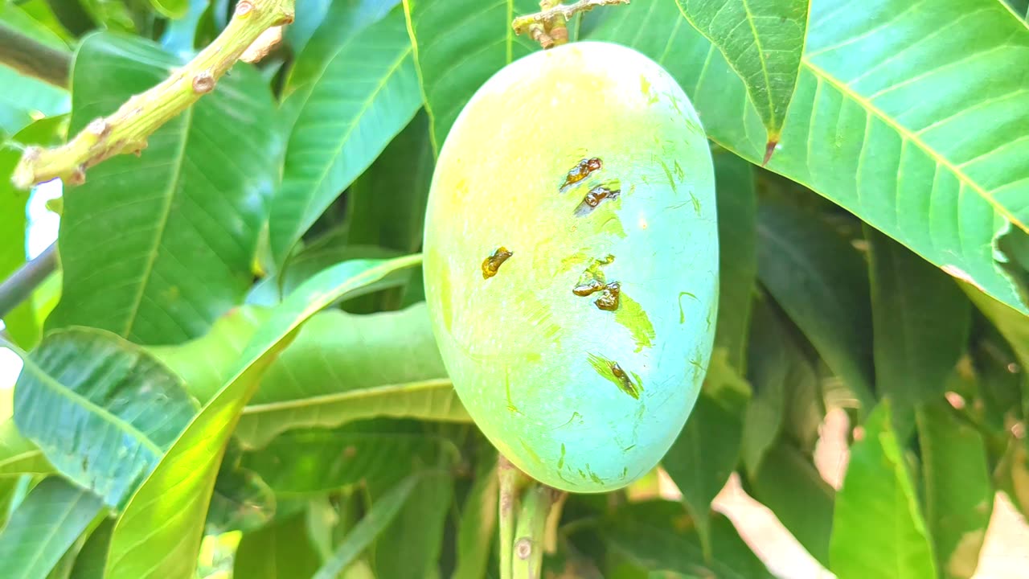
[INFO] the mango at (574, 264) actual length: 100 mm
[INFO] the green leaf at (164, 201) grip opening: 69 mm
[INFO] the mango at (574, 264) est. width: 65 mm
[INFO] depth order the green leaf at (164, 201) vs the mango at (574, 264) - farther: the green leaf
